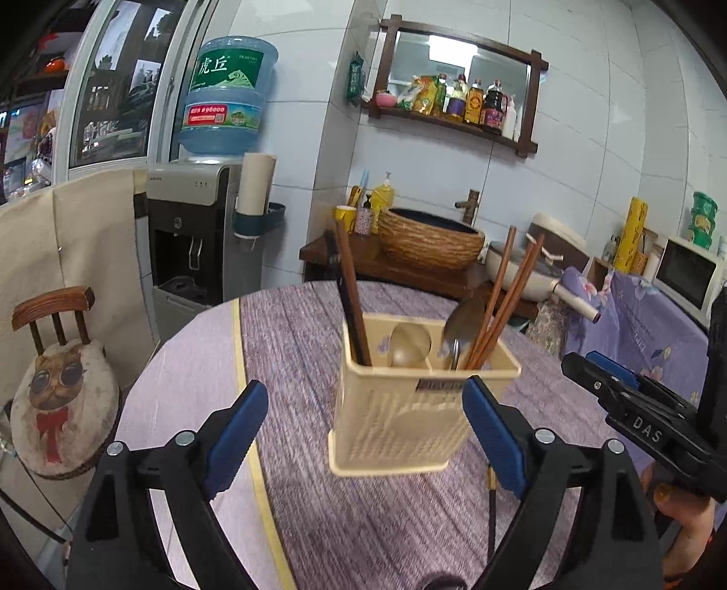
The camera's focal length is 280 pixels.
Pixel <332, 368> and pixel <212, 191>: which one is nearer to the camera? pixel <332, 368>
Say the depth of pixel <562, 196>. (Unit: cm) 97.8 cm
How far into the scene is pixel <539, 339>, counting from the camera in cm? 79.2 cm
